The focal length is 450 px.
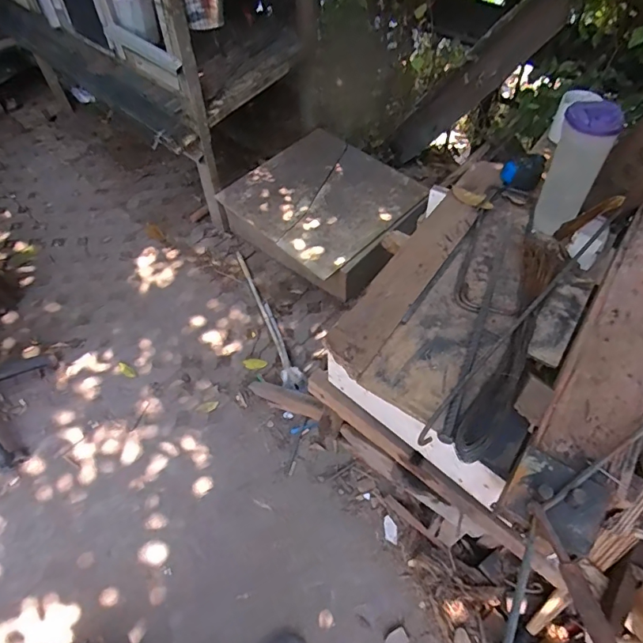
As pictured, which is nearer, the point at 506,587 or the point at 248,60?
the point at 506,587

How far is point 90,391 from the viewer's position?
4.979 ft

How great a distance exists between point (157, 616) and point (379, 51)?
6.078 feet

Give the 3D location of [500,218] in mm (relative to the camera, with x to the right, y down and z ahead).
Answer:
(354, -203, 898)

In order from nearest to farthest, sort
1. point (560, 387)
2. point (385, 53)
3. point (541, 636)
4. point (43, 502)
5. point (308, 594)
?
point (560, 387), point (541, 636), point (308, 594), point (43, 502), point (385, 53)

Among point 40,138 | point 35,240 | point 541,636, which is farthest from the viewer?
point 40,138

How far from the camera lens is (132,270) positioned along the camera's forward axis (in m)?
1.768

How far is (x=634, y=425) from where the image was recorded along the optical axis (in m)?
0.587

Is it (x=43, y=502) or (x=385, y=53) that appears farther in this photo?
(x=385, y=53)

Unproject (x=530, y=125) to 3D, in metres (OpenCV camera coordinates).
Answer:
(0.714, -0.670, 1.555)

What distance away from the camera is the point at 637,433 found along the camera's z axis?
0.573 meters

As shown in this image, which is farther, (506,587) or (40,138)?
(40,138)

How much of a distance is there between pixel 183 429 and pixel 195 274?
0.621m

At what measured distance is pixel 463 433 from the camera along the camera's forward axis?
61.5 cm

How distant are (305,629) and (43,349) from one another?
1234 millimetres

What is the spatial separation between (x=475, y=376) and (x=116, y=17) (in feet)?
5.419

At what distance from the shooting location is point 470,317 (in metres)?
0.746

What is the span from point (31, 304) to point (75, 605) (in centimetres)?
107.3

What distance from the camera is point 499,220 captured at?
35.20 inches

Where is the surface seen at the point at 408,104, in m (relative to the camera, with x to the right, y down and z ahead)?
(0.327, -0.817, 1.703)

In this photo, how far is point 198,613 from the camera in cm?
117.1

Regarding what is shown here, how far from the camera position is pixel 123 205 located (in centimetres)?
202.4

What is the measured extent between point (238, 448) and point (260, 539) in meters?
0.276
